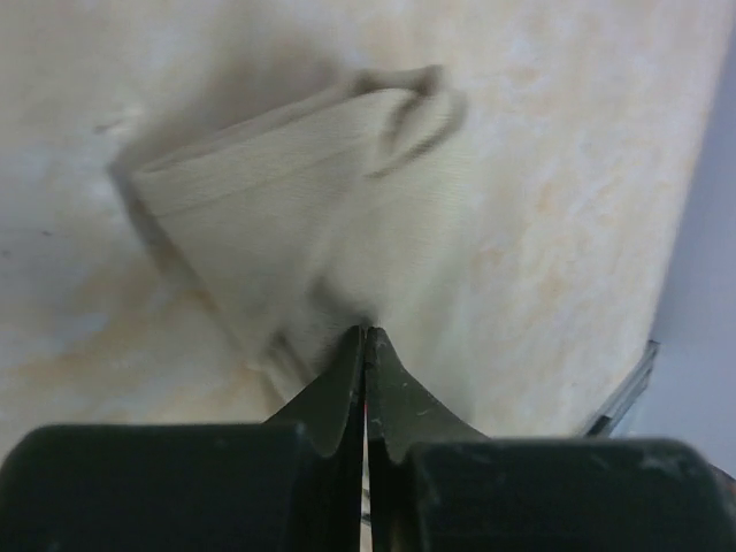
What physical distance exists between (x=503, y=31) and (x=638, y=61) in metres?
0.190

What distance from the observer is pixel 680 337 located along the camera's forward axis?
2.303 ft

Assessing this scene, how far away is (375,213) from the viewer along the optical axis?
168 mm

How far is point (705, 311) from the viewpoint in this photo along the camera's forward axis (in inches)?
26.39

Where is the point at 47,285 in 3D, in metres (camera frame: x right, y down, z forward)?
(-0.069, 0.002, 0.106)

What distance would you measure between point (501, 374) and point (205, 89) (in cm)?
25.3

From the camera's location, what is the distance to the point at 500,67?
0.700 feet

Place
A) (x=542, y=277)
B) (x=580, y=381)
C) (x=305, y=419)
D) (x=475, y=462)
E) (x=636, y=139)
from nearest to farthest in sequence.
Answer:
(x=475, y=462) < (x=305, y=419) < (x=542, y=277) < (x=636, y=139) < (x=580, y=381)

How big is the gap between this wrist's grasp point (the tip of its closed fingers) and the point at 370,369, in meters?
0.041

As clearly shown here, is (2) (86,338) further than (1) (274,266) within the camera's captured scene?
No

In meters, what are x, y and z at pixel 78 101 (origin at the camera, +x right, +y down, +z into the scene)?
(-0.059, -0.036, 0.100)

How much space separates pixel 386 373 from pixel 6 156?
3.38 inches

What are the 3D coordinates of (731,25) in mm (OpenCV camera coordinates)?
(383, -263, 517)

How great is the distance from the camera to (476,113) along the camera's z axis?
20.9 cm

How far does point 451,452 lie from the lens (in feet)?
0.110

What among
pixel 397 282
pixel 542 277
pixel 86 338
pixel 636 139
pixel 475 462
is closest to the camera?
pixel 475 462

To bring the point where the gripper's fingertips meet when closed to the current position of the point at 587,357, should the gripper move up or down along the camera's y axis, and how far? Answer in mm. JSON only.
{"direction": "down", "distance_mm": 55}

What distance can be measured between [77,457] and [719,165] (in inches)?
29.92

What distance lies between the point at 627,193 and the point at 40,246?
416mm

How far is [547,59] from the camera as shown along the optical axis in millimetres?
241

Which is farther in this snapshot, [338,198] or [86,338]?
[338,198]

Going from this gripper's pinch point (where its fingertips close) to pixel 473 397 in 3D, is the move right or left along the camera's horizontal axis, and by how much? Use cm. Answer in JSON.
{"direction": "right", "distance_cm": 6.2}

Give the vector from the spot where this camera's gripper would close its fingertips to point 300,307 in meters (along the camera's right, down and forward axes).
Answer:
(-0.021, -0.009, 0.012)

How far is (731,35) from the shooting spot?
20.83 inches

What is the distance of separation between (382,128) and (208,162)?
59 mm

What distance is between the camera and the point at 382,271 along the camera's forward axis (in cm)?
18.1

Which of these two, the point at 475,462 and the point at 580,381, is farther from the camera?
the point at 580,381
